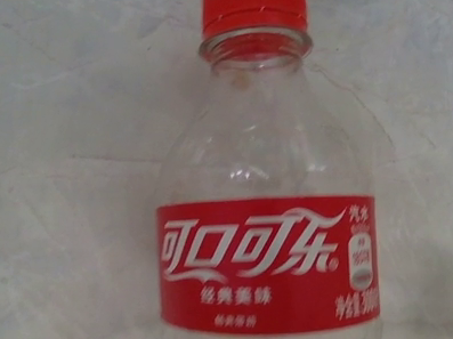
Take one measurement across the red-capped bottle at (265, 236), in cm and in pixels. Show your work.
Real span ≈ 5.5 cm
Endpoints: (159, 241), (375, 232)
Apparent span = √((375 − 159)² + (241 − 232)²) = 216 px
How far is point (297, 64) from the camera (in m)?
0.124
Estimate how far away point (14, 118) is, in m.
0.148
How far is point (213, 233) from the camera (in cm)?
10.4
